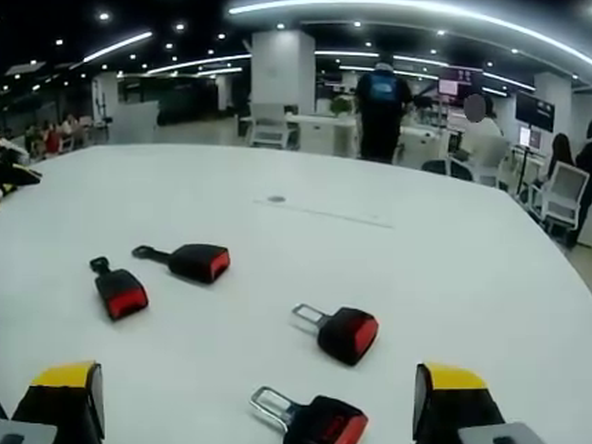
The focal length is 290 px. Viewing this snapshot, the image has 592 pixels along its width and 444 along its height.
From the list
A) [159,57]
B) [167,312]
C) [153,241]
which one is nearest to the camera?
[167,312]

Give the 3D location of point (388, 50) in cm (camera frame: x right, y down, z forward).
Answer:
(198.3, -343.6, 495.8)

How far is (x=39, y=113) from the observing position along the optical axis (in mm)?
4025

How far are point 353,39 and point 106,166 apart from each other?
5.532 meters

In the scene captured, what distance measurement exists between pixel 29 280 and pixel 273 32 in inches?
230.26

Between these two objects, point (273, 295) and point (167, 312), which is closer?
point (167, 312)

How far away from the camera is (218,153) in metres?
1.254

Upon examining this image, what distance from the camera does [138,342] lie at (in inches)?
9.54

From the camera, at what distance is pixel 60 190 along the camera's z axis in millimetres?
737

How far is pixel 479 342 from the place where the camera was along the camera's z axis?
0.889 ft

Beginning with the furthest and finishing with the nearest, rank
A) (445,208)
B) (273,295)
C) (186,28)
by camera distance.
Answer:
(186,28)
(445,208)
(273,295)

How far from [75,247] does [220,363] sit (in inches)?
14.66

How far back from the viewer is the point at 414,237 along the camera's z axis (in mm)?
526

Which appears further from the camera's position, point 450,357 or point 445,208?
point 445,208

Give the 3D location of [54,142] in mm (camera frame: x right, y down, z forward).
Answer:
(-4018, -1483, 3599)

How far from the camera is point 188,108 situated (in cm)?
550.6

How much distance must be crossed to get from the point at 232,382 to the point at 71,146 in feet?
17.783

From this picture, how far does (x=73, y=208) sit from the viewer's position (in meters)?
0.584

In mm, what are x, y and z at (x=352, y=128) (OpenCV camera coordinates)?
(655, -1040, 3134)

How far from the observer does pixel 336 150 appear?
3249 mm

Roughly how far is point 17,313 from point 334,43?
21.424 feet

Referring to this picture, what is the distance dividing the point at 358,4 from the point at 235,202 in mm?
4812

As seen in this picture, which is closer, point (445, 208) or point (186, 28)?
point (445, 208)
